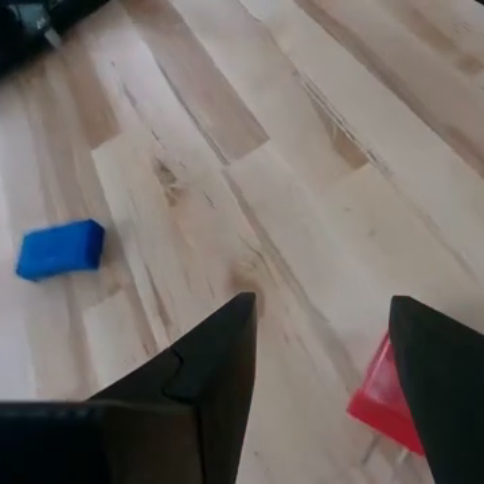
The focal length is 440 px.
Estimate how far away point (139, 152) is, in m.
0.35
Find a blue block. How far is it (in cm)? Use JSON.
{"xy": [61, 249], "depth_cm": 30.9}
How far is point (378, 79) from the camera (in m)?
0.31
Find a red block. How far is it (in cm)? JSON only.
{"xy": [378, 408], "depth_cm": 19.3}
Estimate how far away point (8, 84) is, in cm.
46.2
